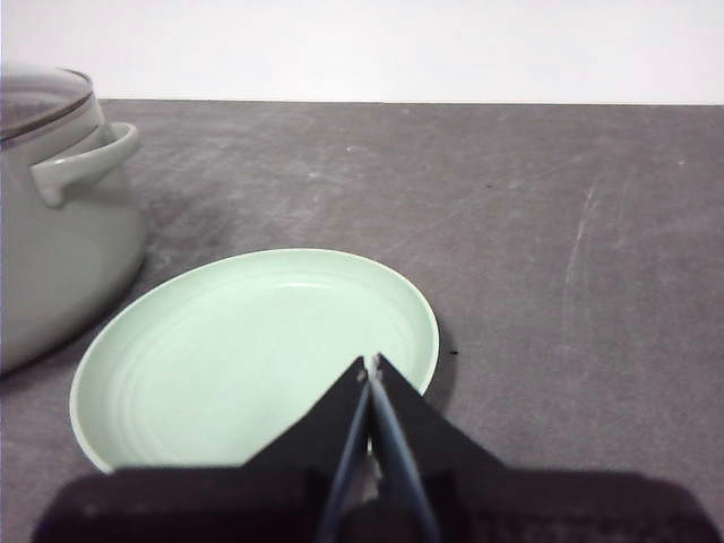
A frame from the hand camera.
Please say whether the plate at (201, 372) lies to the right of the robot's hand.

No.

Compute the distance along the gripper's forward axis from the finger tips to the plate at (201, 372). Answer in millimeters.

146

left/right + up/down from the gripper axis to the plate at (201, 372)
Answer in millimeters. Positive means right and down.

(-100, 94)

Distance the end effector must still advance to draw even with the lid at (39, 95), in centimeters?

31.1

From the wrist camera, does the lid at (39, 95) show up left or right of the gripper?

left

